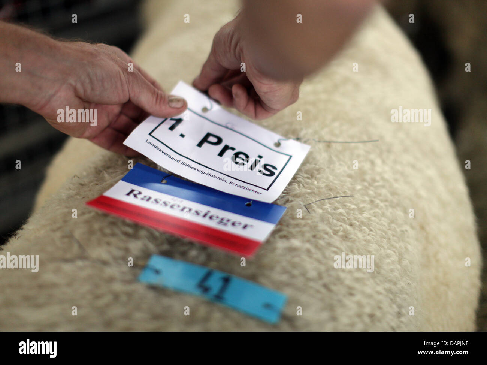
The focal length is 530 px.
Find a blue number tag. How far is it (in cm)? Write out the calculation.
Pixel: (214, 287)
Endpoints: (146, 265), (282, 307)
Size in the image = sqrt((282 - 146)^2 + (307 - 265)^2) = 142 px
Physical size ≈ 10.0 cm
Depth = focal length * physical size / size in the image = 530 * 10.0 / 142 = 37.3 cm
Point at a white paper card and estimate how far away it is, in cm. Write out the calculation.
Pixel: (218, 148)
Endpoints: (139, 125), (295, 172)
Size in the image = sqrt((295 - 139)^2 + (172 - 125)^2) = 163 px
Physical size ≈ 14.7 cm
Depth = focal length * physical size / size in the image = 530 * 14.7 / 163 = 47.8 cm
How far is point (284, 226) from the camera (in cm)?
41.9
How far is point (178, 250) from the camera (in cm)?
39.1
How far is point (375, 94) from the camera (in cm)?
60.3
